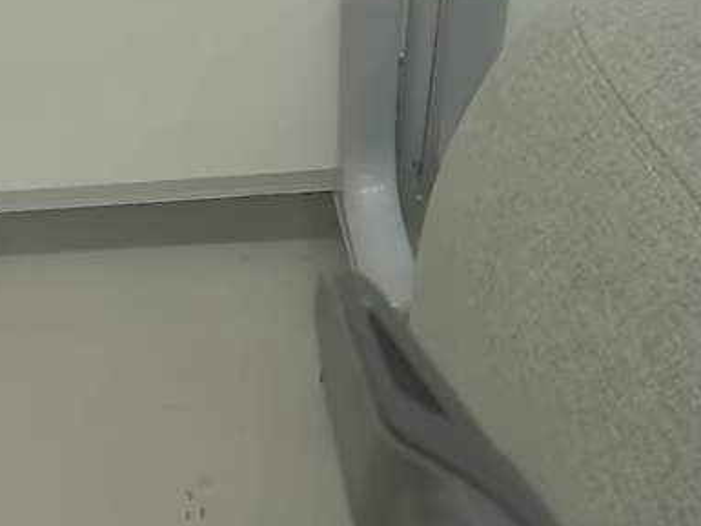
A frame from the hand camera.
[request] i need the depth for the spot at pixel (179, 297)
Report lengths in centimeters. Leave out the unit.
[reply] 70
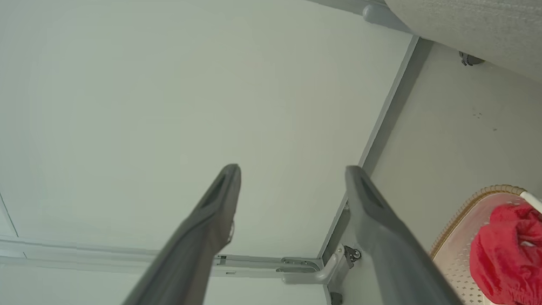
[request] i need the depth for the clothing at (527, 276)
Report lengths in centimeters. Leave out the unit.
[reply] 30
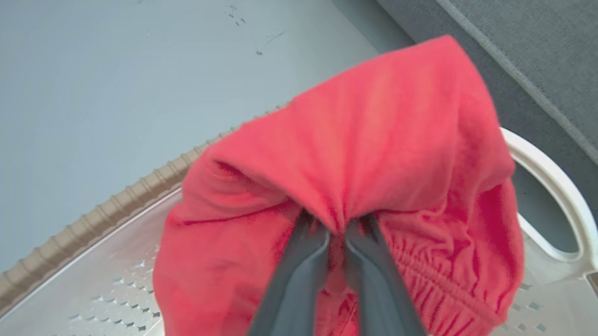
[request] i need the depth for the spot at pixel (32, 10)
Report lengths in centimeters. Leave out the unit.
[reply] 39
